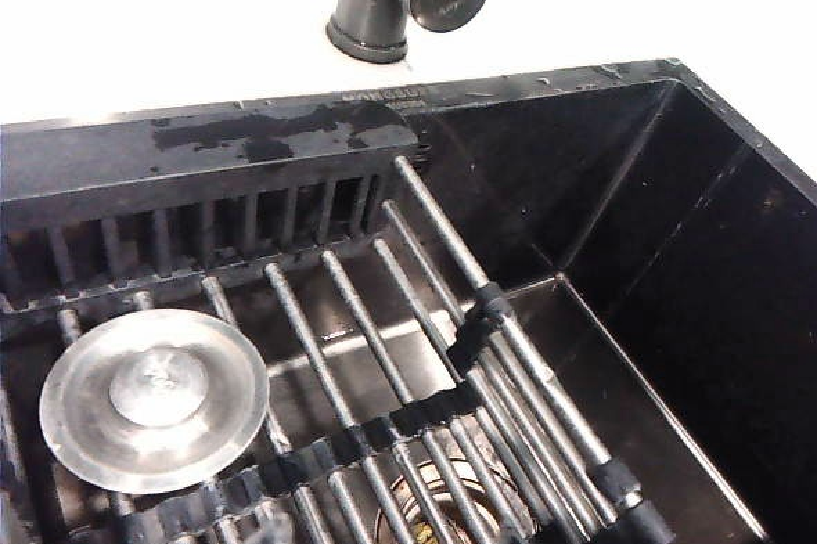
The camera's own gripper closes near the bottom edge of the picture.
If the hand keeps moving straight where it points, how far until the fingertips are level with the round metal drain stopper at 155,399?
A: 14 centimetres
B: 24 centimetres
A
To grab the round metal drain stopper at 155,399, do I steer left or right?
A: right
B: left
B
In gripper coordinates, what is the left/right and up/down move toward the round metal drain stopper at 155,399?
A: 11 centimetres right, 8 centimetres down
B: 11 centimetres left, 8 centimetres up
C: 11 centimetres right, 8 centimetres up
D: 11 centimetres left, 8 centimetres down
D
